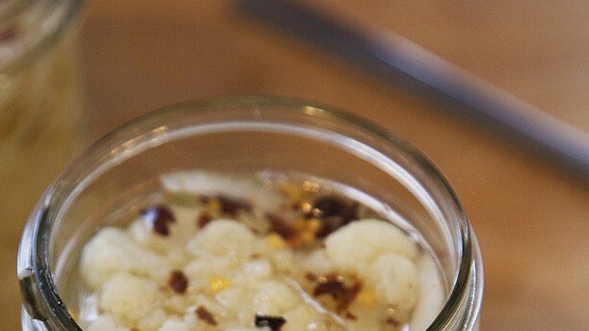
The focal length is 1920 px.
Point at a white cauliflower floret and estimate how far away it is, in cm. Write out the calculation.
Pixel: (366, 245)
Opposite edges: (327, 251), (410, 238)
Apparent size = √((410 − 327)² + (251 − 238)²) = 84 px
Actual size ≈ 1.6 cm
Distance = focal length × actual size / apparent size = 1920 × 1.6 / 84 = 36.6 cm
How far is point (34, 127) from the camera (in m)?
0.44
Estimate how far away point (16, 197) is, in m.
0.44
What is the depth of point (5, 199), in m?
0.44
